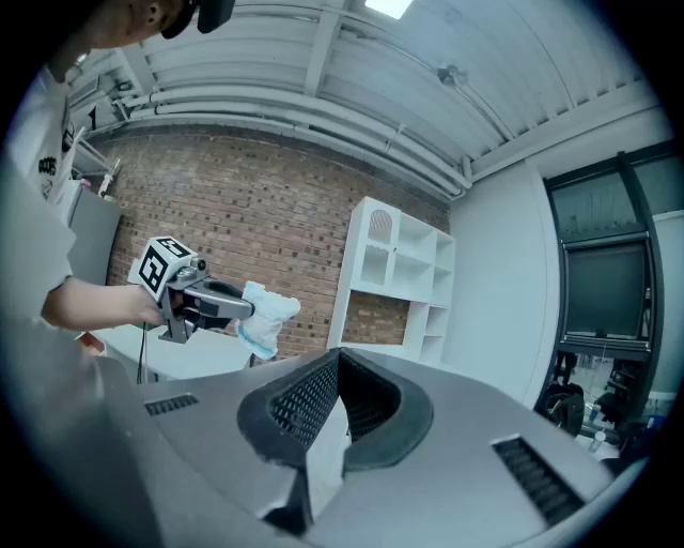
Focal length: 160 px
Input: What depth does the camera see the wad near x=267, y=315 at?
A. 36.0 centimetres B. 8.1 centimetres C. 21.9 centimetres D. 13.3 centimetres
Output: C
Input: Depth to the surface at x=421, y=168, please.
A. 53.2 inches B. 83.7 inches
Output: A
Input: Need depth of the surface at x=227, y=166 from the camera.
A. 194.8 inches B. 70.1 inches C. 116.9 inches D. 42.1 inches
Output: D
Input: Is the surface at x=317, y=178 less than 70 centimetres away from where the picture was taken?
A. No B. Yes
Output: A
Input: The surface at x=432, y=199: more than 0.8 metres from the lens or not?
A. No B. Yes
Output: B
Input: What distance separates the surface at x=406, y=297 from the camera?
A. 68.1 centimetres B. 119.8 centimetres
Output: B
